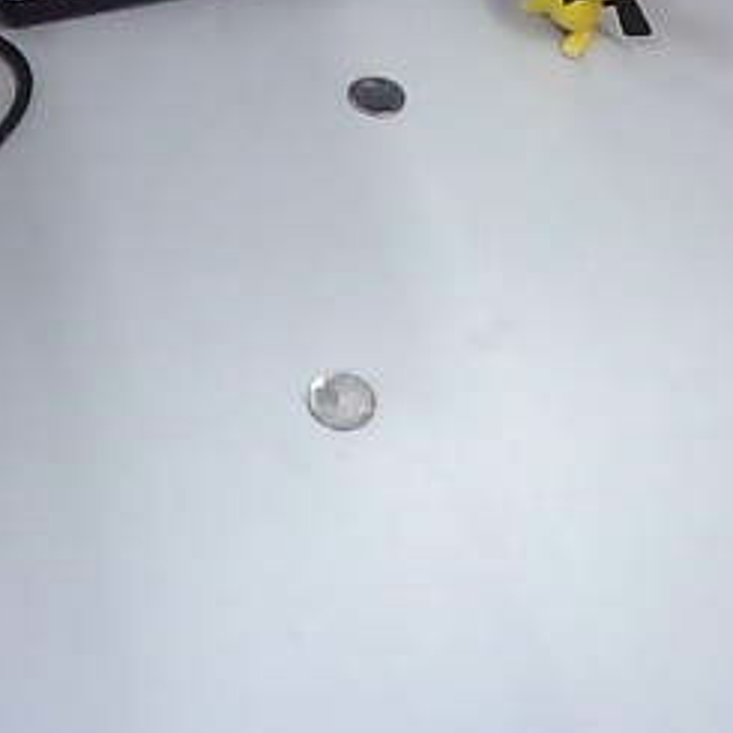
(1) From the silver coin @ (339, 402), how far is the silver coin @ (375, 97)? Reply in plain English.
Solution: Straight line: 12.6 cm.
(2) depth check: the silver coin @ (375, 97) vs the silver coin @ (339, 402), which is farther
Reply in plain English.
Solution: The farther one is the silver coin @ (375, 97).
